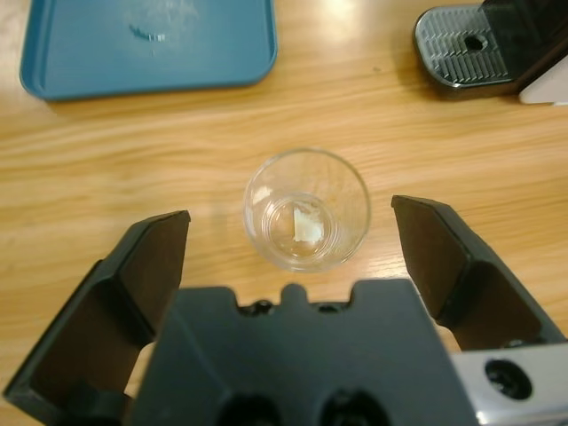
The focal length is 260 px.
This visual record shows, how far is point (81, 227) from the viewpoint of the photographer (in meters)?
0.23

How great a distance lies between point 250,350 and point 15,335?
0.29 meters

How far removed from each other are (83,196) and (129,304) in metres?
0.21

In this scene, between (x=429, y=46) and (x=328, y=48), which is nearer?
(x=429, y=46)

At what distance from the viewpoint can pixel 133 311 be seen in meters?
0.08

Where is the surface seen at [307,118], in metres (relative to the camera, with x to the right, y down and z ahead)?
(0.016, -0.103, 0.244)

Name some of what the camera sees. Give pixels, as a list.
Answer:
- small clear glass tumbler [307, 209]

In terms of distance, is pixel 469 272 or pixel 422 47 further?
pixel 422 47

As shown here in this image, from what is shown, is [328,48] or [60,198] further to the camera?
[328,48]

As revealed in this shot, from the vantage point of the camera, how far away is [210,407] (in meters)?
0.04

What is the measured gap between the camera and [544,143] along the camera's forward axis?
9.61 inches

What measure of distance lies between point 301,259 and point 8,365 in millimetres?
261

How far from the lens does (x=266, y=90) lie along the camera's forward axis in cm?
24.7

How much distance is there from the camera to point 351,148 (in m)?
0.24

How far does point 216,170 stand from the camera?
23.5 centimetres

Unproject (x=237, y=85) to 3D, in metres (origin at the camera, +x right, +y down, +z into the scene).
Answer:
(-0.048, -0.133, 0.242)

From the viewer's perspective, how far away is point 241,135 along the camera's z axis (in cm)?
24.0

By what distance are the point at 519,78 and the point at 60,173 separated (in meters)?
0.41
